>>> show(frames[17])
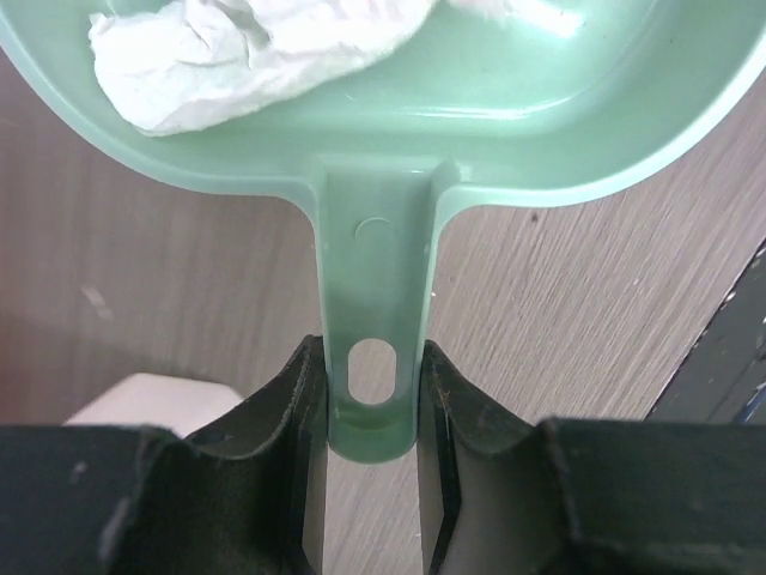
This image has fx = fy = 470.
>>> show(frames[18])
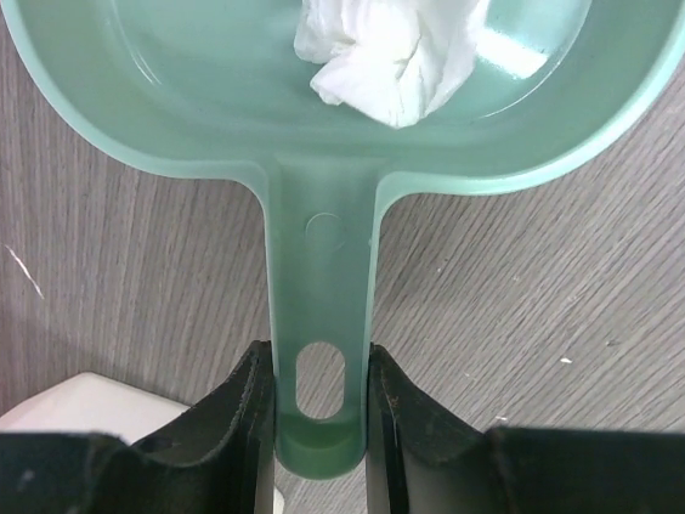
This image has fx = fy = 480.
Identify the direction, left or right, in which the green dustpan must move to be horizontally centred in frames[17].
left
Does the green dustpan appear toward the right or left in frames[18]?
left
